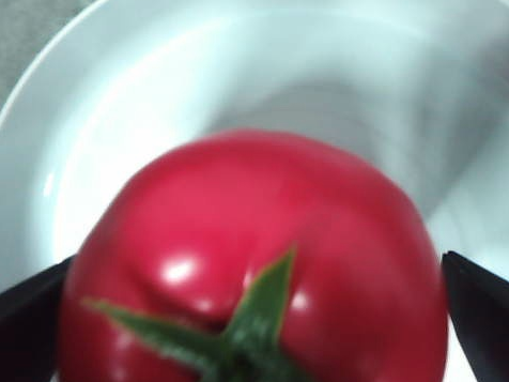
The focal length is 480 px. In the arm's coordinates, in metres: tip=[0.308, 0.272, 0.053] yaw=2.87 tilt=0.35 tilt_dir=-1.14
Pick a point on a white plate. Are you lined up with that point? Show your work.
White plate: pixel (369, 49)
Where the gripper would land: (266, 268)
Error right in the image ≈ 0.023 m
Error up in the image ≈ 0.056 m
Image right, in the arm's axes = (cos(yaw), sin(yaw)) = (cos(2.87), sin(2.87)) = (-0.963, 0.268)
Image up, in the arm's axes = (-sin(yaw), cos(yaw)) = (-0.268, -0.963)
Move = error right × image right + error up × image up = 0.023 × (-0.963, 0.268) + 0.056 × (-0.268, -0.963) = (-0.037, -0.048) m
New position = tip + move = (0.308, 0.272) + (-0.037, -0.048) = (0.271, 0.224) m
Distance to move = √((-0.037)² + (-0.048)²) = 0.061 m
Lined up (within 0.02 m)? 0.061 ≥ 0.02, so no
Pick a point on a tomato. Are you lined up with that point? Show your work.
Tomato: pixel (234, 202)
Where the gripper would land: (266, 268)
Error right in the image ≈ 0.003 m
Error up in the image ≈ 0.026 m
Image right, in the arm's axes = (cos(yaw), sin(yaw)) = (cos(2.87), sin(2.87)) = (-0.963, 0.268)
Image up, in the arm's axes = (-sin(yaw), cos(yaw)) = (-0.268, -0.963)
Move = error right × image right + error up × image up = 0.003 × (-0.963, 0.268) + 0.026 × (-0.268, -0.963) = (-0.010, -0.024) m
New position = tip + move = (0.308, 0.272) + (-0.010, -0.024) = (0.298, 0.248) m
Distance to move = √((-0.010)² + (-0.024)²) = 0.026 m
Lined up (within 0.02 m)? 0.026 ≥ 0.02, so no
